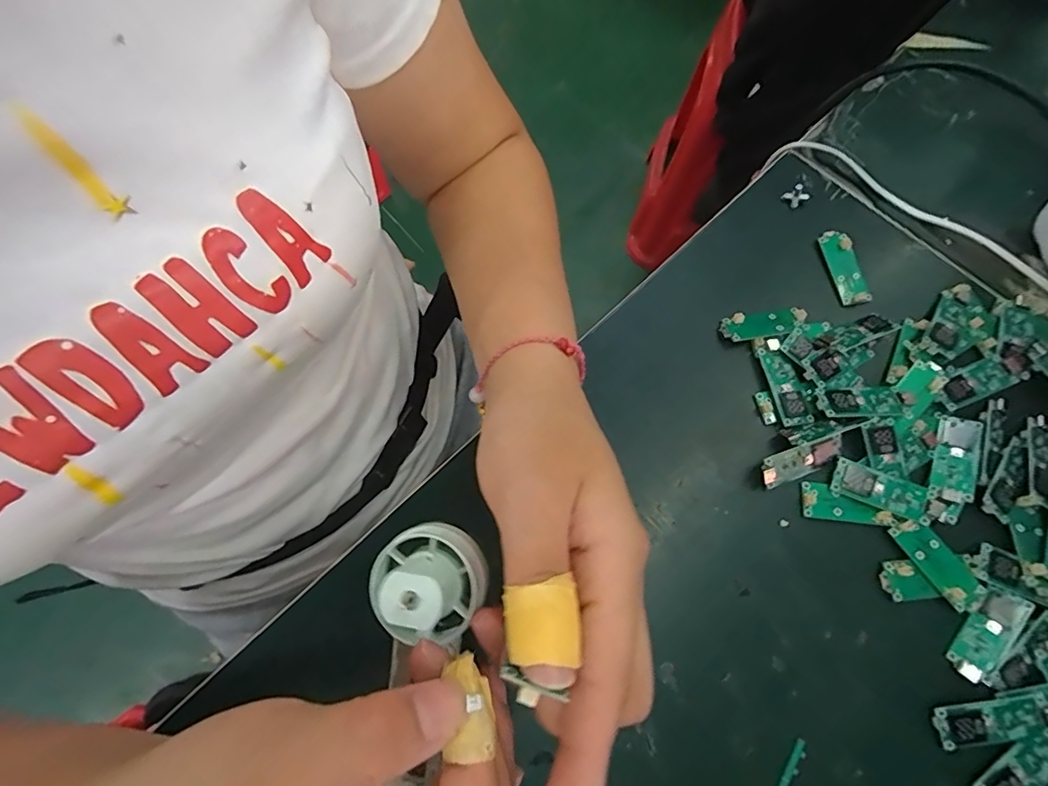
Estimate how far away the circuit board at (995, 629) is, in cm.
24.9
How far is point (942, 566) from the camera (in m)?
0.256
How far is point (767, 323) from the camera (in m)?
0.301
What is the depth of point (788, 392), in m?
0.290
